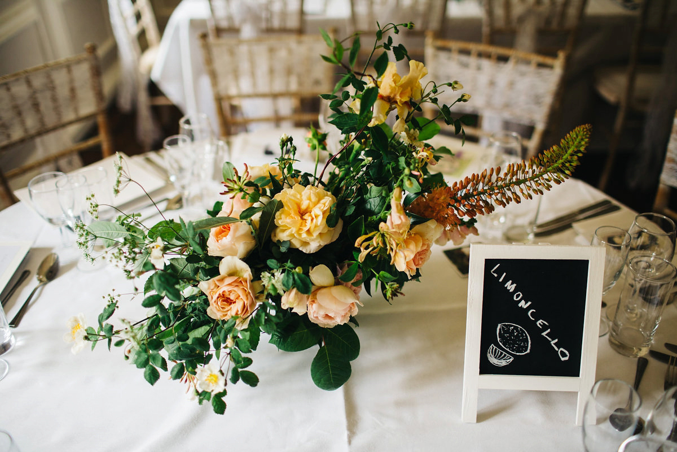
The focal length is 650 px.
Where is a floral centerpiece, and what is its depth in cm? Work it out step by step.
Position in the image: (306, 234)
Endpoints: (74, 348), (586, 129)
Size in pixels = √((586 − 74)² + (348 − 129)²) = 557 px
Physical size ≈ 66.1 cm
Depth = focal length × physical size ÷ size in pixels = 650 × 66.1 ÷ 557 = 77.1 cm
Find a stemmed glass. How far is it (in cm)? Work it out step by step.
Position in the image: (514, 212)
Endpoints: (503, 131), (519, 240)
Size in pixels = √((519 − 503)² + (240 − 131)²) = 110 px
Physical size ≈ 19.7 cm
Depth = focal length × physical size ÷ size in pixels = 650 × 19.7 ÷ 110 = 116.4 cm
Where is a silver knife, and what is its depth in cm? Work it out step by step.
Position in the image: (572, 219)
Endpoints: (533, 231), (619, 206)
Size in pixels = √((619 − 533)² + (231 − 206)²) = 90 px
Physical size ≈ 15.7 cm
Depth = focal length × physical size ÷ size in pixels = 650 × 15.7 ÷ 90 = 113.4 cm
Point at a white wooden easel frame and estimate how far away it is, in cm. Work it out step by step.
Position in the image: (476, 325)
Endpoints: (476, 421), (562, 246)
Size in pixels = √((562 − 476)² + (421 − 246)²) = 195 px
Physical size ≈ 23.4 cm
Depth = focal length × physical size ÷ size in pixels = 650 × 23.4 ÷ 195 = 78.0 cm
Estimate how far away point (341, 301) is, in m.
0.755
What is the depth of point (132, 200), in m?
1.162
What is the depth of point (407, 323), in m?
0.936
